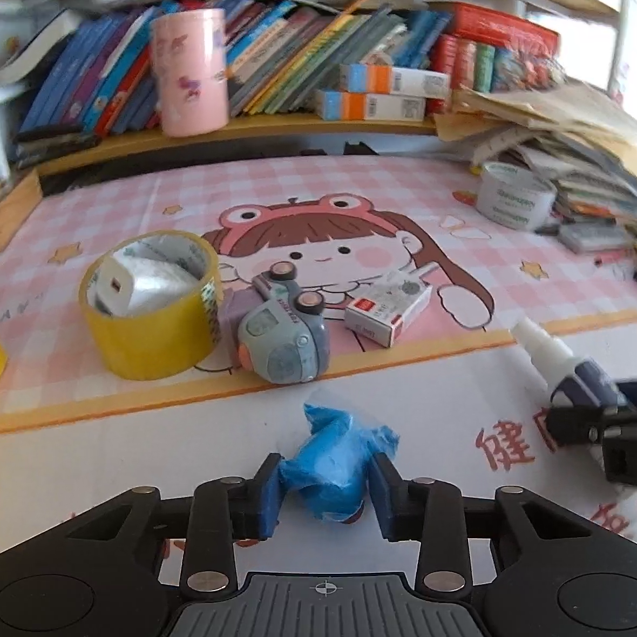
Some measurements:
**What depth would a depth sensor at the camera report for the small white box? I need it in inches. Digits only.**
8.6

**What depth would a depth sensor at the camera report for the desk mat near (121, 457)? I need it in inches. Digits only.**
6.5

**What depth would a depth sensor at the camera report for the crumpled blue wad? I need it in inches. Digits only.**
5.2

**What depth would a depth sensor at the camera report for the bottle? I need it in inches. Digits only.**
7.5

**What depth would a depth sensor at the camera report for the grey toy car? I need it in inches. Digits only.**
6.9

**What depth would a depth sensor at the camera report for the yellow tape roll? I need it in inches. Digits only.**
6.9

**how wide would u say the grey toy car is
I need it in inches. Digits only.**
1.6

